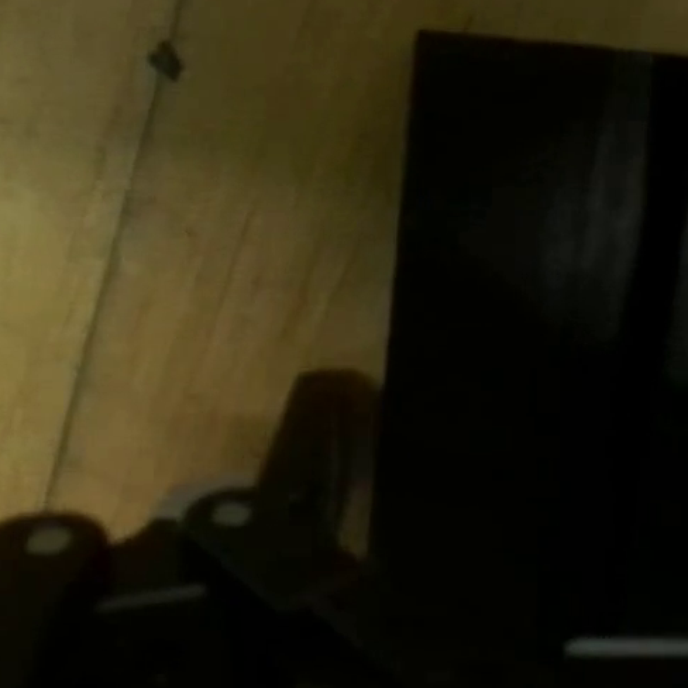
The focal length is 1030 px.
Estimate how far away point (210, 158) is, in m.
0.15
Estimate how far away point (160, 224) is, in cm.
15.0
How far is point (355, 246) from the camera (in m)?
0.15
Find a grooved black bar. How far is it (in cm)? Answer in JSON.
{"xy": [643, 186], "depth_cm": 14.2}
